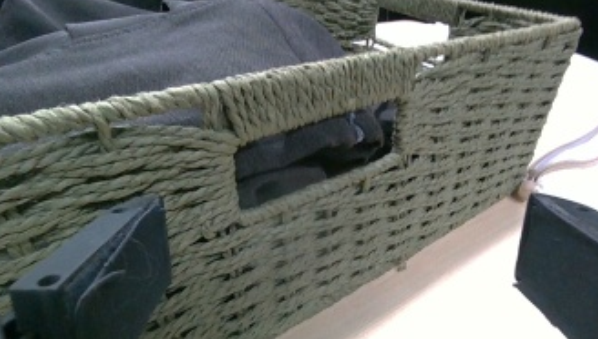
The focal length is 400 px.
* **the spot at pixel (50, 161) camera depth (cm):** 9.9
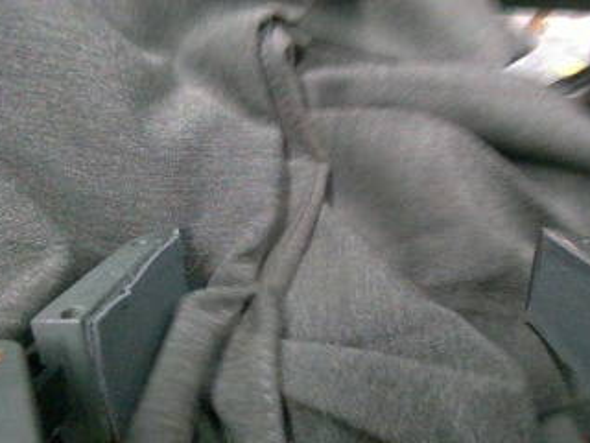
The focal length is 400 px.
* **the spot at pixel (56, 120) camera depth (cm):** 11.5
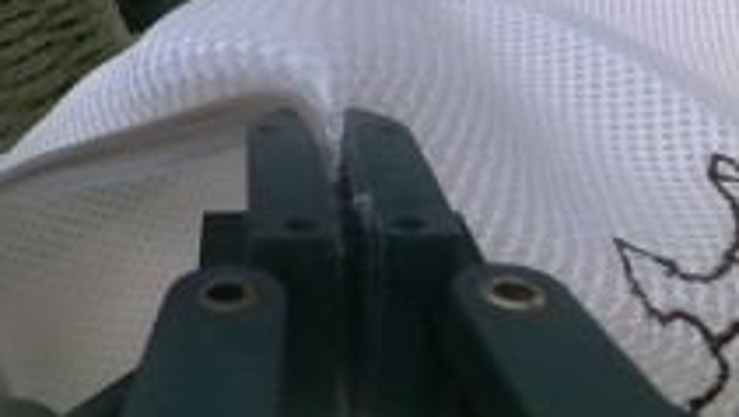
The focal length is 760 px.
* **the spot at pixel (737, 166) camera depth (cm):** 20.4
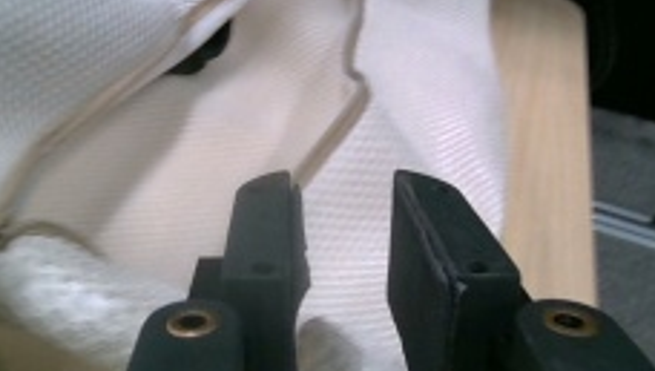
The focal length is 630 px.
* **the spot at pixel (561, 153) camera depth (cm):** 29.9
